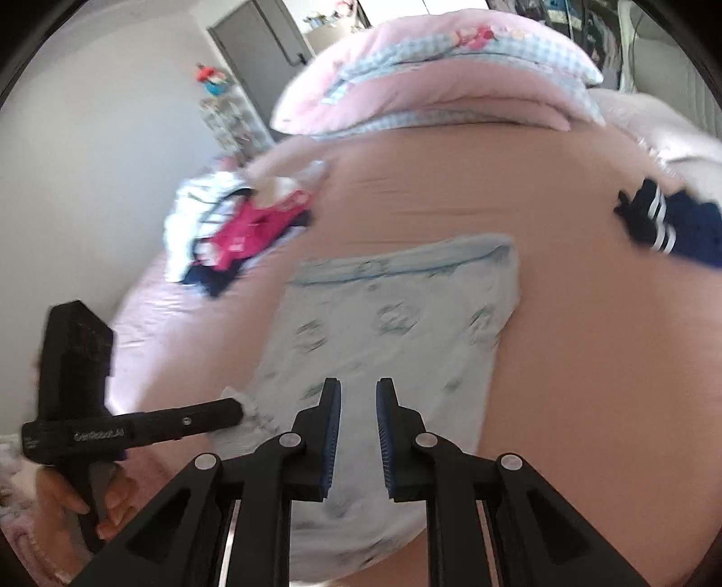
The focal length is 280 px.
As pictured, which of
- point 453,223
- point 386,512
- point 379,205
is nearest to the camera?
point 386,512

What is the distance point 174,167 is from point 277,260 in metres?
1.885

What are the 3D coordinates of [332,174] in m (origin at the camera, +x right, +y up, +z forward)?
(-0.056, 0.271, 0.497)

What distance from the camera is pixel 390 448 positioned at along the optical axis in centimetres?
7.9

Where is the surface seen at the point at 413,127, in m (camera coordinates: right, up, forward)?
(0.122, 0.436, 0.543)

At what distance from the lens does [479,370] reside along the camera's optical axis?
0.190m

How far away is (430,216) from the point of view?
12.71 inches

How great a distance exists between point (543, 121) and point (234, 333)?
72.6 centimetres

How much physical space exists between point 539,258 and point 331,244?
0.250m

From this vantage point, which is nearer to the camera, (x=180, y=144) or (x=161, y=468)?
(x=161, y=468)

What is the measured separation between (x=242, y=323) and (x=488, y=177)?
0.391m

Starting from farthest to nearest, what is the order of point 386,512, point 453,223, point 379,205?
point 379,205, point 453,223, point 386,512

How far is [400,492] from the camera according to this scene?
6.6cm

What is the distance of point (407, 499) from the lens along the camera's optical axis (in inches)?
2.61

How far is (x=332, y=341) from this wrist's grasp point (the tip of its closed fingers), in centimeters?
12.9

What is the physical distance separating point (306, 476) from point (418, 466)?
0.105 feet

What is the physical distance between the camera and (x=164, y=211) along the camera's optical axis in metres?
1.479

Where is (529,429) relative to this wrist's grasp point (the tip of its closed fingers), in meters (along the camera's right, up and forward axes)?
(0.116, -0.045, 0.027)

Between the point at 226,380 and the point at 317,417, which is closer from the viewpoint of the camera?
the point at 317,417

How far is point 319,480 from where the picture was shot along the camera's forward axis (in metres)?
0.067

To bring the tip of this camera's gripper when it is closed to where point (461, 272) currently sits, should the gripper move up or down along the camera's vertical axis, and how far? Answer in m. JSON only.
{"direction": "up", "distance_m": 0.074}

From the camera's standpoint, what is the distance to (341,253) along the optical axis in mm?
336

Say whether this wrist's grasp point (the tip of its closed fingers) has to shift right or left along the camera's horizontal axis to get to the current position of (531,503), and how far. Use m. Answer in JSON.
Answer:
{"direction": "right", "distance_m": 0.045}

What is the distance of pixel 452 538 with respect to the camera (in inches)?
1.66

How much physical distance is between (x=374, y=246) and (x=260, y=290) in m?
0.158

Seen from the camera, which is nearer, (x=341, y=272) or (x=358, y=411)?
(x=358, y=411)

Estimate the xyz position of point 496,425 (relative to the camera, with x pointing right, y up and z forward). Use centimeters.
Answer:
(9.4, -7.9, 16.7)
